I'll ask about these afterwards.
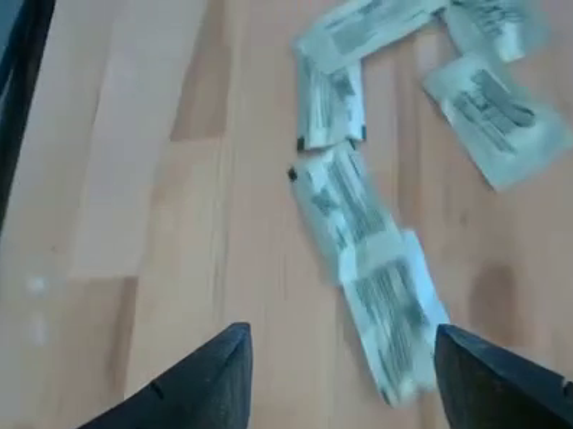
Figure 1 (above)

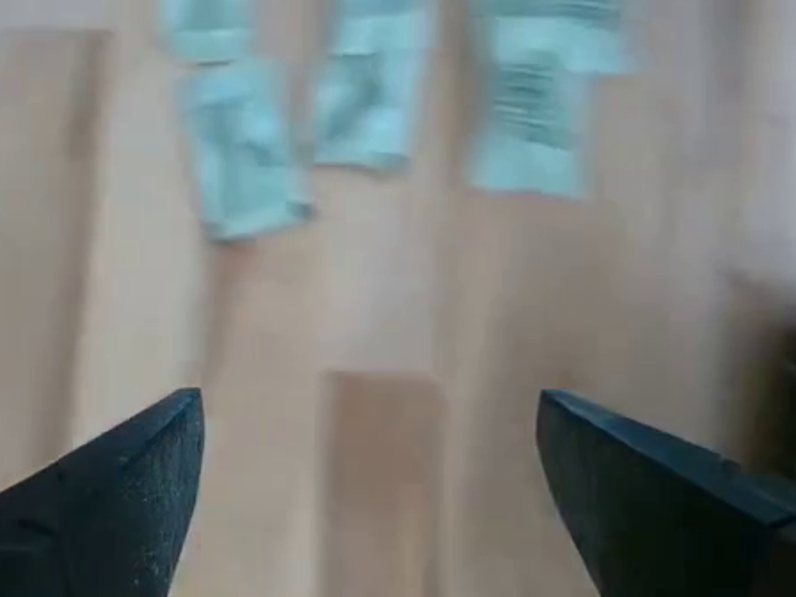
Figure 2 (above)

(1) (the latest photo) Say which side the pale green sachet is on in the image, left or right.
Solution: left
